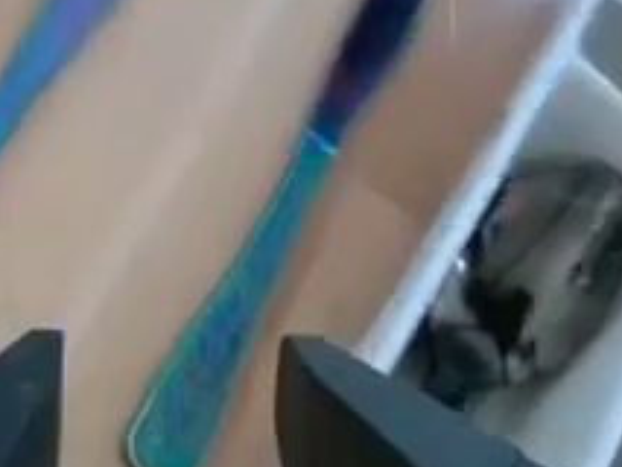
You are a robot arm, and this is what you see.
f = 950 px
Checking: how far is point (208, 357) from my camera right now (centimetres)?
approx. 24.2 cm

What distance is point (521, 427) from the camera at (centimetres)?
approx. 26.6 cm

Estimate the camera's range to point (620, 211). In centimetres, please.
approx. 27.6 cm

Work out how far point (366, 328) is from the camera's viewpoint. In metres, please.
approx. 0.272 m

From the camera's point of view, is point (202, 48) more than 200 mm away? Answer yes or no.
yes

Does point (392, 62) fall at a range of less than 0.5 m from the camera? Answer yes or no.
yes

